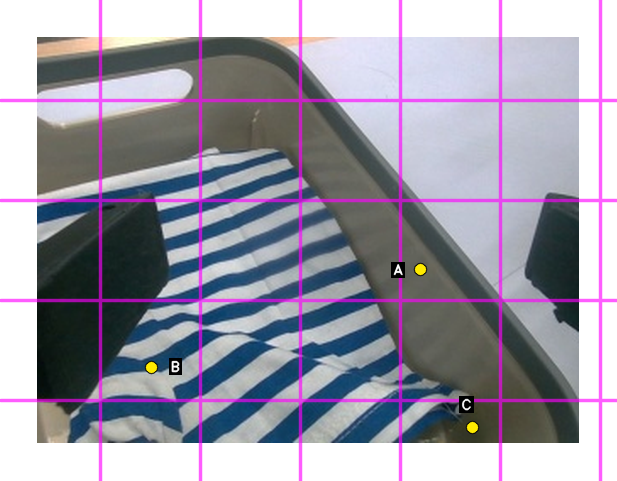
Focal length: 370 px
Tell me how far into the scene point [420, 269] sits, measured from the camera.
Depth: 17.3 cm.
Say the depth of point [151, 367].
15.9 cm, roughly.
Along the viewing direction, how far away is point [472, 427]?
About 16.8 cm.
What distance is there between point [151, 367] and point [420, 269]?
12.8 cm
